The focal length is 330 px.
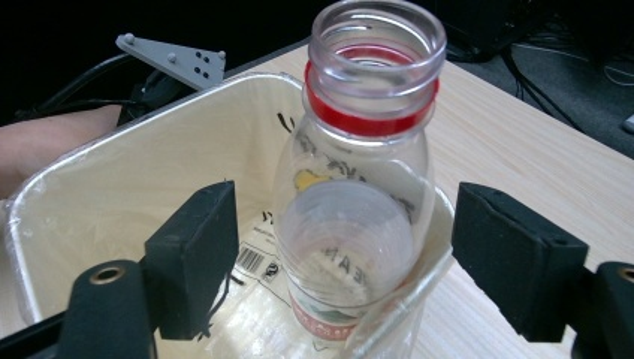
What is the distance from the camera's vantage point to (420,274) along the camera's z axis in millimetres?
127

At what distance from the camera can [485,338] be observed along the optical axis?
9.57 inches

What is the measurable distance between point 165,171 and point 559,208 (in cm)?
35.2

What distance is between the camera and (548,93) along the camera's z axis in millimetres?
1372

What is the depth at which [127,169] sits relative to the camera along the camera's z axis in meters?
0.18

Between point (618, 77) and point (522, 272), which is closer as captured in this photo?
point (522, 272)

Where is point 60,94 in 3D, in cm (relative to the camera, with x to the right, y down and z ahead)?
(-19.4, -6.4, 24.5)

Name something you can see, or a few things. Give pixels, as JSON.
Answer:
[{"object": "clear uncapped bottle", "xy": [352, 225]}]

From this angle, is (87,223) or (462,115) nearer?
(87,223)

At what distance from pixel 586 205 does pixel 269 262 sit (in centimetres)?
31.2

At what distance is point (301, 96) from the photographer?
0.657ft

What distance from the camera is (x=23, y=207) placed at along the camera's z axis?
0.472 feet

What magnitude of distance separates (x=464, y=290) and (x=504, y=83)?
56.95 inches

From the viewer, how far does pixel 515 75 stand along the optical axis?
1.44m

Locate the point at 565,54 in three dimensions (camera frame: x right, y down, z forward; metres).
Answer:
(1.203, -0.601, 1.555)

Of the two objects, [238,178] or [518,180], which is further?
[518,180]

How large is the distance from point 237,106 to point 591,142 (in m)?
0.40

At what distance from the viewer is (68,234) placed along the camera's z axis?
163 millimetres
